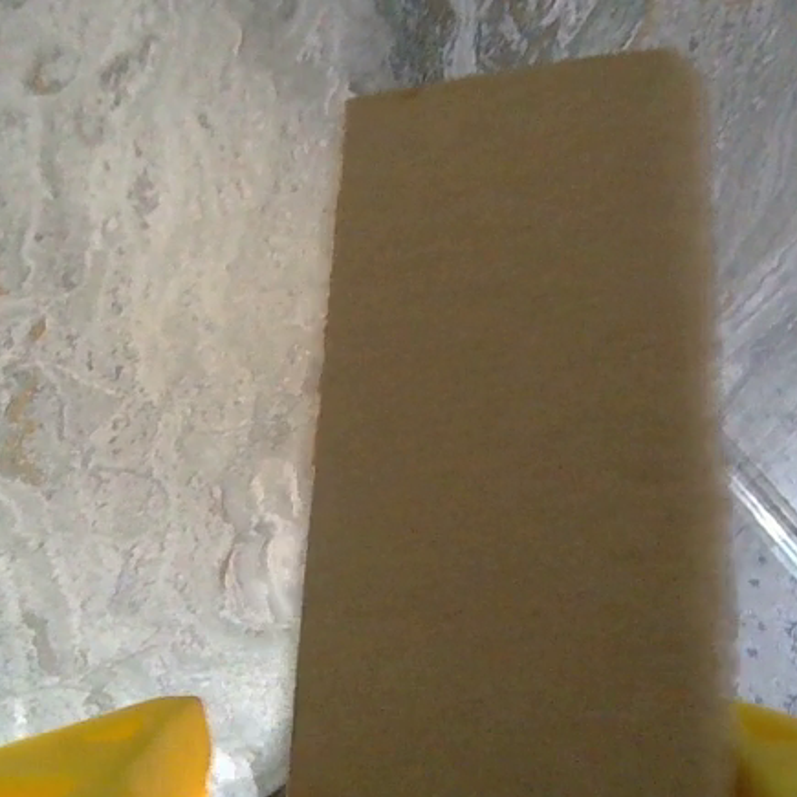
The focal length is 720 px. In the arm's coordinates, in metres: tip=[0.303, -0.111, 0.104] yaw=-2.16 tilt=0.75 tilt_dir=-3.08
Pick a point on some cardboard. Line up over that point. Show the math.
Cardboard: at (515, 687)
Spot straight below the gripper: (175, 270)
Gap right in the picture ≈ 0.006 m
Gap up in the picture ≈ 0.031 m, ignoring height (the point only appears below the landing spot because of the viewpoint)
Picture right, in the arm's axes = (cos(yaw), sin(yaw)) = (cos(-2.16), sin(-2.16)) = (-0.556, -0.831)
Picture up, in the arm's axes = (-sin(yaw), cos(yaw)) = (0.831, -0.556)
Move = gap right · picture right + gap up · picture up = 0.006 · (-0.556, -0.831) + 0.031 · (0.831, -0.556) = (0.022, -0.022) m
Target = tip + move = (0.303, -0.111) + (0.022, -0.022) = (0.325, -0.133) m
Distance to move = √(0.022² + (-0.022)²) = 0.031 m
Already lined up (within 0.02 m)? 0.031 ≥ 0.02, so no
